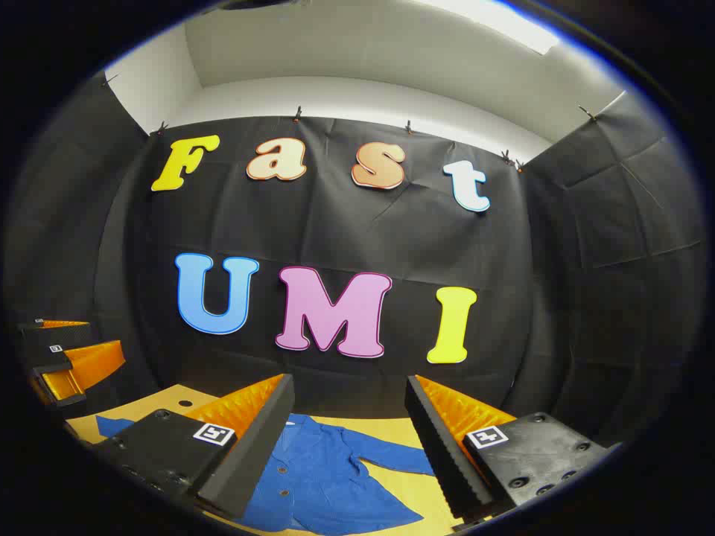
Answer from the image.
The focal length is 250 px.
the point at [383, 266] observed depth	0.73 metres.
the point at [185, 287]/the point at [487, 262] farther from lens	The point at [487, 262].
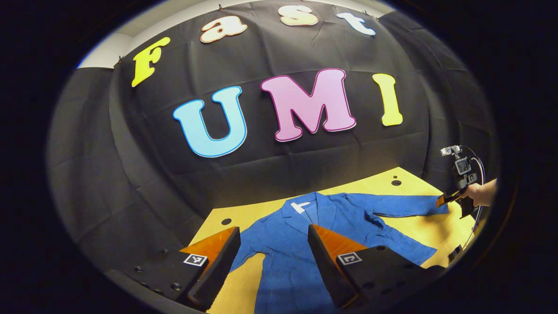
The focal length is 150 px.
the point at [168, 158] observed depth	0.65 metres.
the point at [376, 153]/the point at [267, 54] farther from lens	The point at [376, 153].
